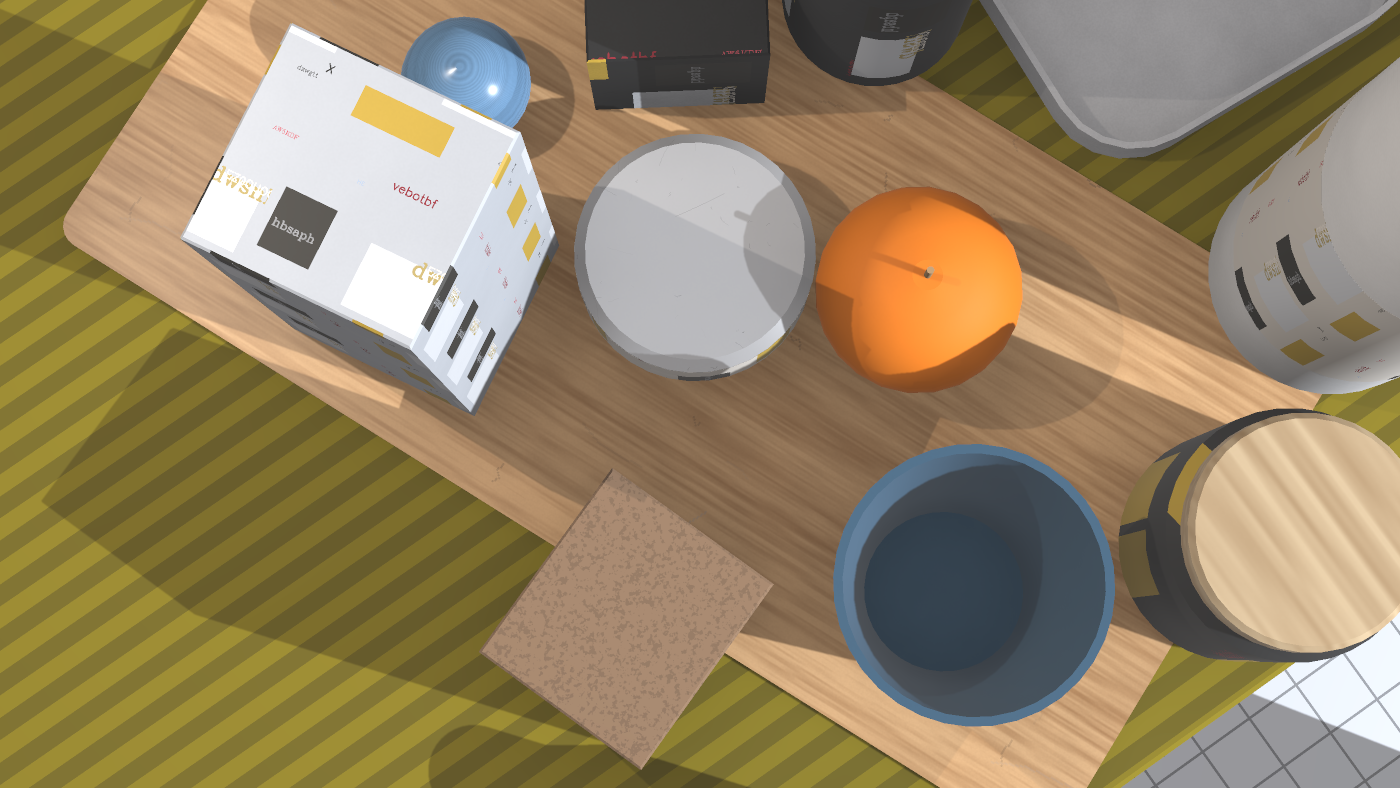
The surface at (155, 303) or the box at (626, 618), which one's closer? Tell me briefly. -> The box at (626, 618) sits closer.
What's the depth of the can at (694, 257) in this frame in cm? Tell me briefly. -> Maybe 81.8 centimeters.
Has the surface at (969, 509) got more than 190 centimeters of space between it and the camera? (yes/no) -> No.
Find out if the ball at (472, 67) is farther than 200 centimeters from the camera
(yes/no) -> No.
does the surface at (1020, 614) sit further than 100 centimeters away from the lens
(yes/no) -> No.
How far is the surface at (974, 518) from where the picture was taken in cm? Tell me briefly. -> 83.9 centimeters.
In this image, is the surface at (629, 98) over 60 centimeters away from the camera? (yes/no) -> Yes.
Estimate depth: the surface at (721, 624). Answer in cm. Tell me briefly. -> About 74.2 centimeters from the camera.
